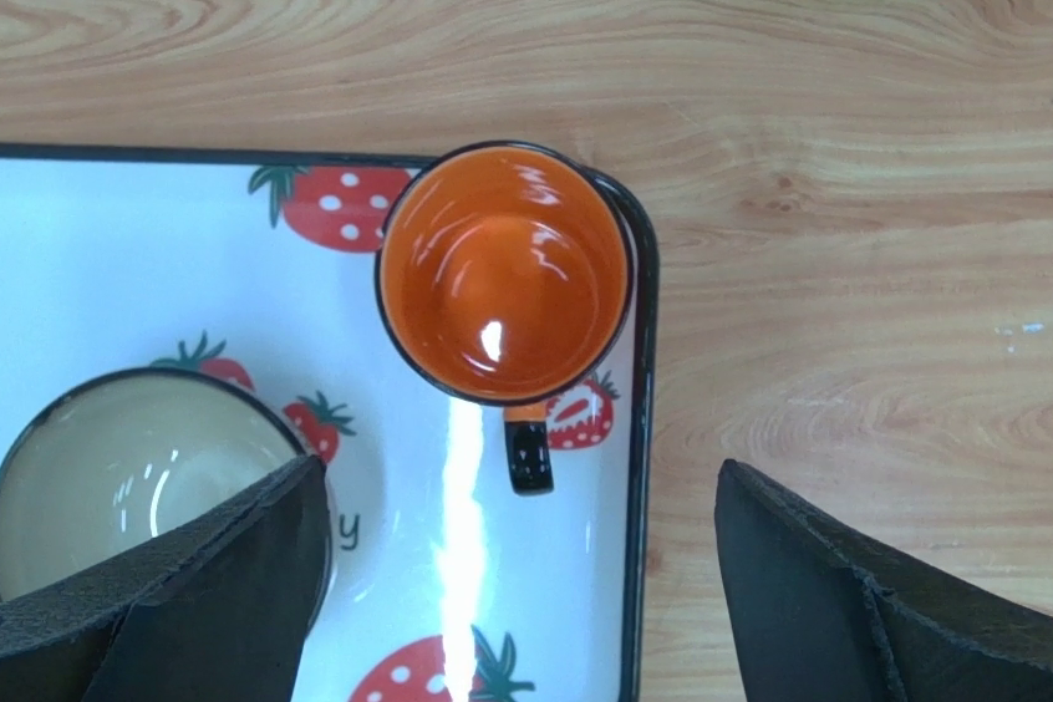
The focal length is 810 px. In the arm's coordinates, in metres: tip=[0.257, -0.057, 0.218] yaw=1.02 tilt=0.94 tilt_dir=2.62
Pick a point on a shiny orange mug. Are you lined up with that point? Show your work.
Shiny orange mug: pixel (505, 274)
Where the gripper would land if it went straight down: (541, 463)
Gap right in the image ≈ -0.018 m
Gap up in the image ≈ 0.079 m
Image right, in the arm's axes = (cos(yaw), sin(yaw)) = (cos(1.02), sin(1.02)) = (0.523, 0.852)
Image up, in the arm's axes = (-sin(yaw), cos(yaw)) = (-0.852, 0.523)
Move = gap right · image right + gap up · image up = -0.018 · (0.523, 0.852) + 0.079 · (-0.852, 0.523) = (-0.077, 0.026) m
Target = tip + move = (0.257, -0.057) + (-0.077, 0.026) = (0.180, -0.031) m
Length of the move = √((-0.077)² + 0.026²) = 0.081 m
Lined up (within 0.02 m)? 0.081 ≥ 0.02, so no
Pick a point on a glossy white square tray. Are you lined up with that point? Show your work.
Glossy white square tray: pixel (55, 264)
Where the gripper would land if it went straight down: (541, 463)
Gap right in the image ≈ -0.224 m
Gap up in the image ≈ 0.086 m
Image right, in the arm's axes = (cos(yaw), sin(yaw)) = (cos(1.02), sin(1.02)) = (0.523, 0.852)
Image up, in the arm's axes = (-sin(yaw), cos(yaw)) = (-0.852, 0.523)
Move = gap right · image right + gap up · image up = -0.224 · (0.523, 0.852) + 0.086 · (-0.852, 0.523) = (-0.190, -0.146) m
Target = tip + move = (0.257, -0.057) + (-0.190, -0.146) = (0.067, -0.203) m
Length of the move = √((-0.190)² + (-0.146)²) = 0.240 m
Lined up (within 0.02 m)? 0.240 ≥ 0.02, so no
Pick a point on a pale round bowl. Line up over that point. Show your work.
Pale round bowl: pixel (120, 469)
Where the gripper would land if it went straight down: (541, 463)
Gap right in the image ≈ -0.167 m
Gap up in the image ≈ -0.005 m
Image right, in the arm's axes = (cos(yaw), sin(yaw)) = (cos(1.02), sin(1.02)) = (0.523, 0.852)
Image up, in the arm's axes = (-sin(yaw), cos(yaw)) = (-0.852, 0.523)
Move = gap right · image right + gap up · image up = -0.167 · (0.523, 0.852) + (-0.005) · (-0.852, 0.523) = (-0.083, -0.145) m
Target = tip + move = (0.257, -0.057) + (-0.083, -0.145) = (0.174, -0.202) m
Length of the move = √((-0.083)² + (-0.145)²) = 0.167 m
Lined up before the move (within 0.02 m)? 0.167 ≥ 0.02, so no
